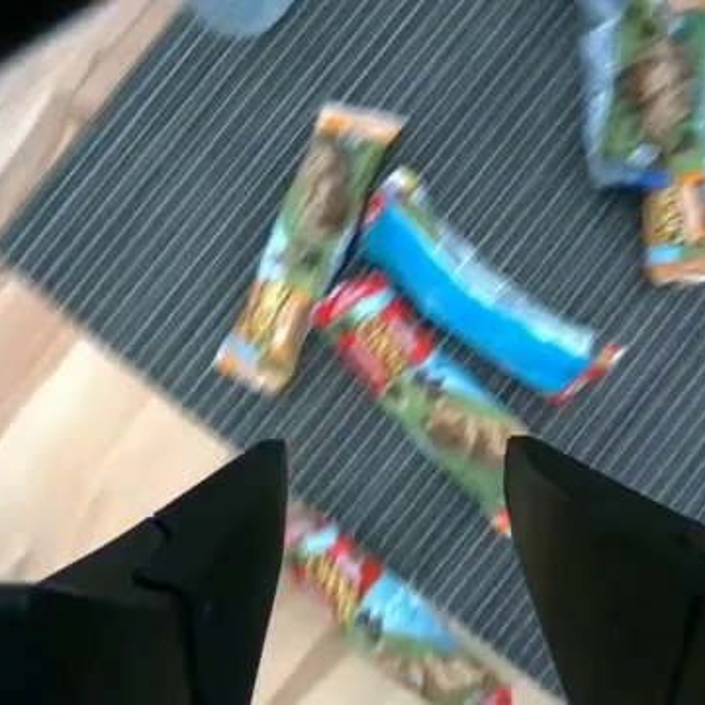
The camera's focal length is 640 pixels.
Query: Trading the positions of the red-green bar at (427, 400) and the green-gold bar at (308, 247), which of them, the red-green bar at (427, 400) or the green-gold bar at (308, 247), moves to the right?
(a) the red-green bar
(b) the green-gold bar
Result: b
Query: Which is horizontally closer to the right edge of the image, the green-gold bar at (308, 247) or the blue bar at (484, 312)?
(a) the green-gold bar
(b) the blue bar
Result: b
